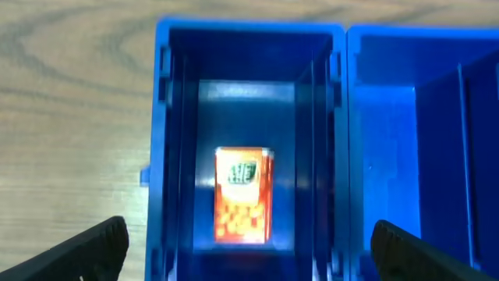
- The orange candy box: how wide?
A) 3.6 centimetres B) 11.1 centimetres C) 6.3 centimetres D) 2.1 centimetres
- A)
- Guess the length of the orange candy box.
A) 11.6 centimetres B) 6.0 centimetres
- B)
